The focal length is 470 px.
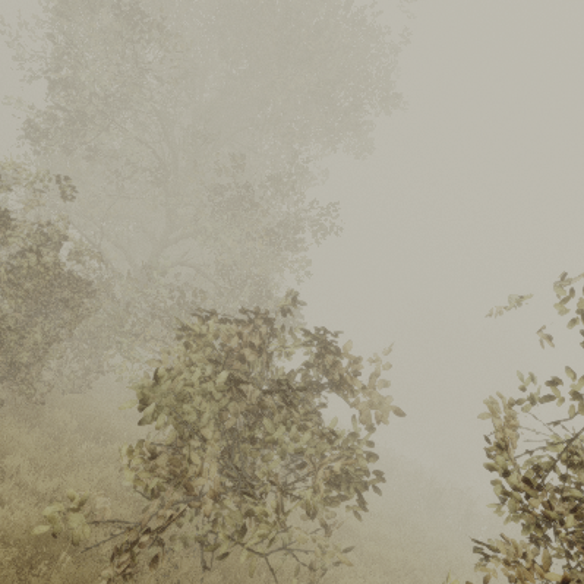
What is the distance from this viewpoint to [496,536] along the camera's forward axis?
18763 millimetres

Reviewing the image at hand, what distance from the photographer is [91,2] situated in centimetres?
1161

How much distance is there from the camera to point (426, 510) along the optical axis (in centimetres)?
1920

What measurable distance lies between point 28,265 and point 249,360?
3.57 meters

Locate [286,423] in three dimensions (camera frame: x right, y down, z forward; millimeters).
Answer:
(-77, 1367, 4960)

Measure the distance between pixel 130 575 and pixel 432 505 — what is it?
17.4 meters

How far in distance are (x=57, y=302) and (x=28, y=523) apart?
5572 millimetres

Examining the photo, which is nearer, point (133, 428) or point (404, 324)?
point (133, 428)

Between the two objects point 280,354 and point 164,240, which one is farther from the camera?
point 164,240

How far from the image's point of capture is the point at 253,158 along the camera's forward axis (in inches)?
815

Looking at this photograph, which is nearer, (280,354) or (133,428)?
(280,354)

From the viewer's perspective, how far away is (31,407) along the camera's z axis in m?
8.69

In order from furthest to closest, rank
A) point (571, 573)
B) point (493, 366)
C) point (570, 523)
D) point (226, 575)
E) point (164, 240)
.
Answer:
1. point (493, 366)
2. point (164, 240)
3. point (226, 575)
4. point (571, 573)
5. point (570, 523)

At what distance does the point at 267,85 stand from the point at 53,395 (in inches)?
469

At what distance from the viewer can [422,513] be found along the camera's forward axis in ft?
55.9

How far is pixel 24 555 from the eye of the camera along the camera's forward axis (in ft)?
14.6

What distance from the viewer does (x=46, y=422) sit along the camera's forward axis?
9.19m

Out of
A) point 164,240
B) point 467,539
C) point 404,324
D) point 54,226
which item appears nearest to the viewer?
point 54,226

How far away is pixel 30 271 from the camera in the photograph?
23.5 ft

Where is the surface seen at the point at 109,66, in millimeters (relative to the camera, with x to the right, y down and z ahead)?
(-5017, -6177, 12334)

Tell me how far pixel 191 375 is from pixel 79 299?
15.2ft
